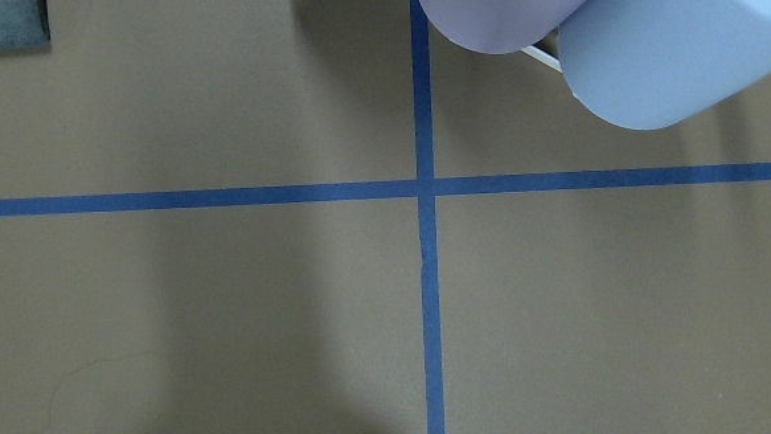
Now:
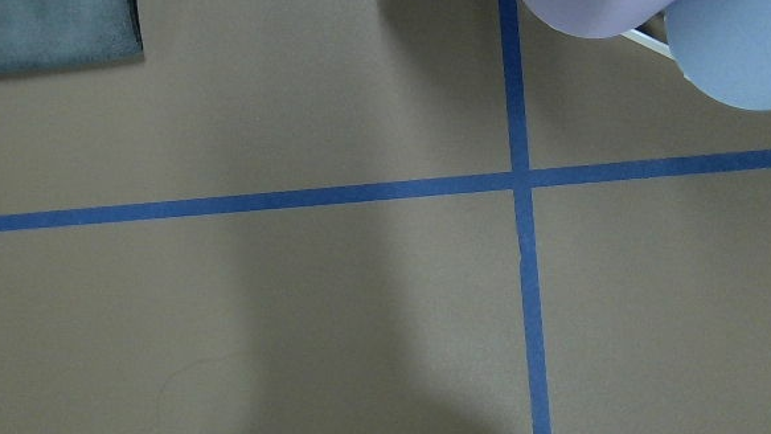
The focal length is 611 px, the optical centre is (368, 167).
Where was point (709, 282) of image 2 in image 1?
[597, 291]
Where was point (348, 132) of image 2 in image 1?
[258, 134]
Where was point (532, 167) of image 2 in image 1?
[436, 176]
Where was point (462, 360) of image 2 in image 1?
[362, 364]
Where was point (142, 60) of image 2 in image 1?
[48, 49]
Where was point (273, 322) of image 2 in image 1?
[173, 323]
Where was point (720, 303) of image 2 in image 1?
[606, 312]
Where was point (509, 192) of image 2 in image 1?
[414, 199]
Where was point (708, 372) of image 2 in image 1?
[594, 378]
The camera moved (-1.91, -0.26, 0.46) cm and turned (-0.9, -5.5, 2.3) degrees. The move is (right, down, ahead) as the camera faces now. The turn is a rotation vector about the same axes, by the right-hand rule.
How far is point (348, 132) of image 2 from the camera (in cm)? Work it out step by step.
Match in image 1: (258, 134)
Lens distortion: small
Corrected for the turn = (258, 134) rotated by (0.9, 5.5, -2.3) degrees = (316, 128)
Disparity in x = 316 − 348 = -32 px
Pixels from centre = 316 − 368 = -52 px
Depth = (focal length × move right − pixels from centre × move ahead) ÷ disparity = (611 × (-1.91) − (-52) × 0.46) ÷ (-32) = (-1167.01 − (-23.92)) ÷ (-32) = -1143.09 ÷ (-32) = 35.7 cm
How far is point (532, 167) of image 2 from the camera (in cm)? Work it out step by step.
Match in image 1: (436, 176)
Lens distortion: small
Corrected for the turn = (436, 176) rotated by (0.9, 5.5, -2.3) degrees = (496, 162)
Disparity in x = 496 − 532 = -36 px
Pixels from centre = 496 − 368 = 128 px
Depth = (focal length × move right − pixels from centre × move ahead) ÷ disparity = (611 × (-1.91) − 128 × 0.46) ÷ (-36) = (-1167.01 − 58.88) ÷ (-36) = -1225.89 ÷ (-36) = 34.1 cm
